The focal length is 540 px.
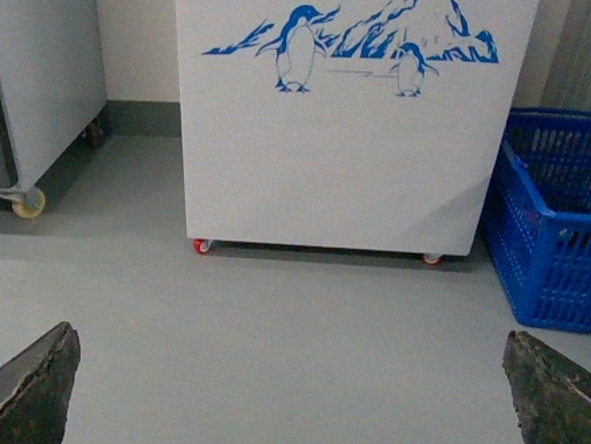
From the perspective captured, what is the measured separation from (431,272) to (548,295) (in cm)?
20.2

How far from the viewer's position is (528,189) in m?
0.807

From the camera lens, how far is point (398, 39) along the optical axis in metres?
0.767

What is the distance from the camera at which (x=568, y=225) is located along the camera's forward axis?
77.1 cm

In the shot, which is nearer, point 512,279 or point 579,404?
point 579,404

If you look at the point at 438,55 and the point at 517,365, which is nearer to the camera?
the point at 517,365

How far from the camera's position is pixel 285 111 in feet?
2.691

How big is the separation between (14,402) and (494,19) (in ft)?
2.675

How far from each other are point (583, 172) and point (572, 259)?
372 millimetres

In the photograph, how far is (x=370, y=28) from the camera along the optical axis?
0.760 meters

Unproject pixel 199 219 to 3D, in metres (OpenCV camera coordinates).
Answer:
(-0.166, -0.003, 0.913)

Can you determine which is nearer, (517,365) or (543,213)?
(517,365)

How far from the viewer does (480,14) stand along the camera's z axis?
2.491ft

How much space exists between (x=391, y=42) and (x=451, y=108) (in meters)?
0.136

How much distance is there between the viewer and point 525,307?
0.842 meters

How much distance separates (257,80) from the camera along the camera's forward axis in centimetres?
80.0

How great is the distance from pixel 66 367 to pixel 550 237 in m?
0.798

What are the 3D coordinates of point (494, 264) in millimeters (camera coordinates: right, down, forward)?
(349, 75, 978)

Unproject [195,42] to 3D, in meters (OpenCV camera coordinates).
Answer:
(-0.144, -0.257, 0.762)

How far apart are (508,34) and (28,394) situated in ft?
2.663

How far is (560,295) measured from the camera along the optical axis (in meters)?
0.825
